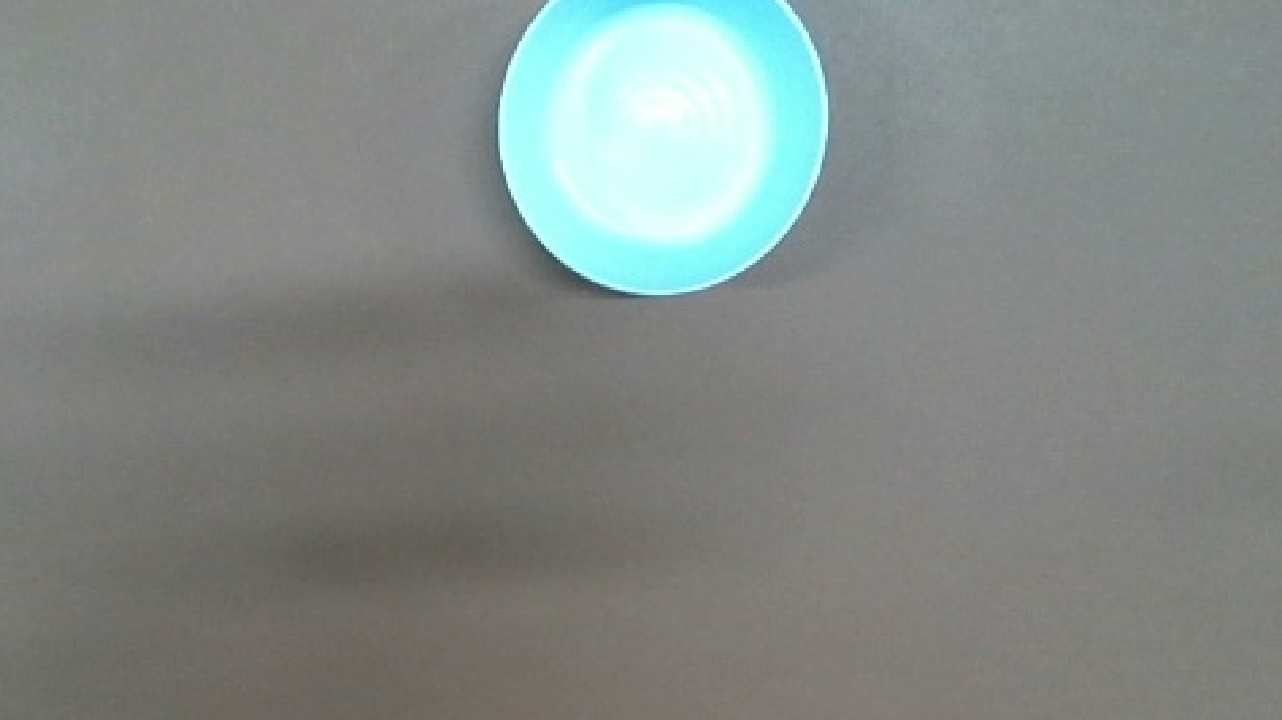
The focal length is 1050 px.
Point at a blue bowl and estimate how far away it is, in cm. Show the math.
Pixel: (666, 85)
Edge pixels: (499, 121), (826, 121)
Apparent size = 826 - 499 = 327 px
True size ≈ 12.5 cm
Distance = focal length * true size / apparent size = 1050 * 12.5 / 327 = 40.1 cm
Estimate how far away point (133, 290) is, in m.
0.456
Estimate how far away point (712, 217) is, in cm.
42.8
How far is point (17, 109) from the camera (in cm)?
43.4
